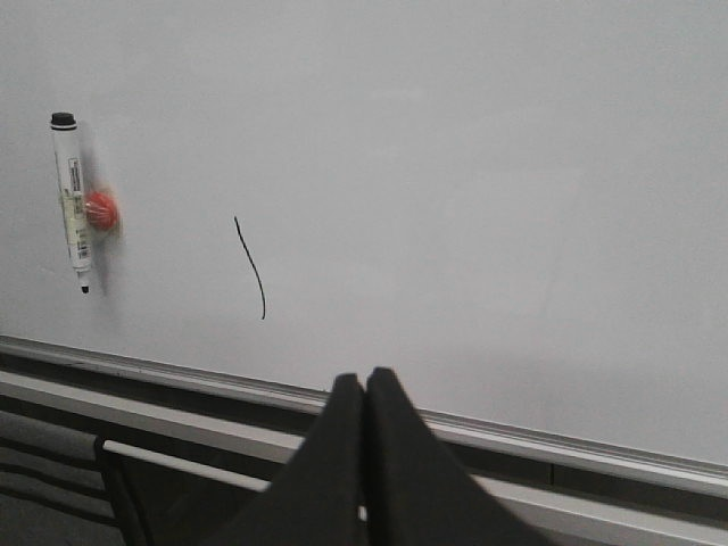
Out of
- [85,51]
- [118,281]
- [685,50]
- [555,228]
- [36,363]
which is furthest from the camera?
[36,363]

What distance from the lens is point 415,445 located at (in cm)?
8.2

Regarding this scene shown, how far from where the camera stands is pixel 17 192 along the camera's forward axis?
0.448 metres

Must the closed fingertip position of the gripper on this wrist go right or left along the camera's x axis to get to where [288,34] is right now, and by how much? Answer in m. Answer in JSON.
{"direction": "left", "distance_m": 0.045}

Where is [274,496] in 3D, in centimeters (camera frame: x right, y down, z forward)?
(-1.2, 3.0, 7.0)

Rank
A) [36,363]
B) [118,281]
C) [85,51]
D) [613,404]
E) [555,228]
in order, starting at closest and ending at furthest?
[555,228] → [613,404] → [85,51] → [118,281] → [36,363]

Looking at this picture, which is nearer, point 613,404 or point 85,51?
point 613,404

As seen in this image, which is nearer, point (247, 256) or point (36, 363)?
point (247, 256)

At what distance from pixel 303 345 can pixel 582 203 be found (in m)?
0.209

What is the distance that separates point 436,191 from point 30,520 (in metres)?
0.686

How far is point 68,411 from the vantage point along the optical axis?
564 mm

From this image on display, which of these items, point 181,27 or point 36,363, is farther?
point 36,363

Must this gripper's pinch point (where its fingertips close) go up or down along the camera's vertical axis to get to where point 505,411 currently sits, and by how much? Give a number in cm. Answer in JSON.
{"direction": "down", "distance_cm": 6.2}

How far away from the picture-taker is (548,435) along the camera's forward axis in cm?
34.2

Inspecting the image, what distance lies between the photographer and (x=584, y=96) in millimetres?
268

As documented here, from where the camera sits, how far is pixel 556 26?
261mm

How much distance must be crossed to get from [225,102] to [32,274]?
268mm

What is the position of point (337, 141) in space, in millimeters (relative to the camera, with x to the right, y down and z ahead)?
(-18, -70, 325)

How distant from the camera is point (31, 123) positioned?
0.413 m

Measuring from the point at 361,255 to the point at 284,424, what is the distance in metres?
0.175

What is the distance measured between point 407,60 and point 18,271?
15.61 inches

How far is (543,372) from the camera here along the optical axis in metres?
0.330

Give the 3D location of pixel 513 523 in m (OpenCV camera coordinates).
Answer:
(0.016, 0.030, 0.063)

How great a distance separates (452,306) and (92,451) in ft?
1.410

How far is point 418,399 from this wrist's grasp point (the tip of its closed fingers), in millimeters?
266

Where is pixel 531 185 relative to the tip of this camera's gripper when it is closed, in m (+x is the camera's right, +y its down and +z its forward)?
(0.085, -0.071, 0.175)

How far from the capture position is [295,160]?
13.39 inches
